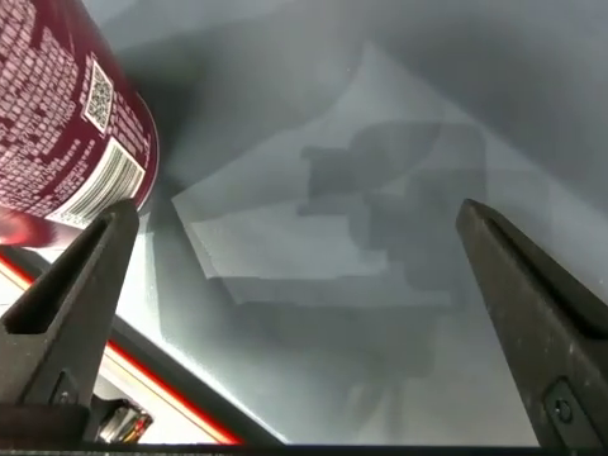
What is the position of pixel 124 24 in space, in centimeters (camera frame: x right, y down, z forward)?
(-6.4, -7.2, 14.2)

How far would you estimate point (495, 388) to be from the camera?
0.493 ft

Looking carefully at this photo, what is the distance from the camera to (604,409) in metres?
0.075

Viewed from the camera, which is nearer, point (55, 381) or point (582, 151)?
point (55, 381)

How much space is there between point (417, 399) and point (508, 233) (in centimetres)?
7.0

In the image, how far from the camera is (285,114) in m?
0.148

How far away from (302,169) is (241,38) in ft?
0.170

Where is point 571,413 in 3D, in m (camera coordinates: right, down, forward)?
(0.050, 0.035, 0.083)

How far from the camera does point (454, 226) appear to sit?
150 mm

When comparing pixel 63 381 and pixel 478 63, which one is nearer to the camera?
pixel 63 381

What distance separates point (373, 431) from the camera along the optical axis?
147mm

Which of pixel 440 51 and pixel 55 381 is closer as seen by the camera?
pixel 55 381

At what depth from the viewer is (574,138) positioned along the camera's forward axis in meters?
0.161

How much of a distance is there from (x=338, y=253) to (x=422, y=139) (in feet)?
0.166

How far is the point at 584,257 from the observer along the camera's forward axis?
6.16 inches

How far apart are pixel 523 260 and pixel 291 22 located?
0.109 meters

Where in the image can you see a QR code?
(96,80)

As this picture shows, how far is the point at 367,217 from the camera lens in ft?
0.486

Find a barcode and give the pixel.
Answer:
(107, 184)
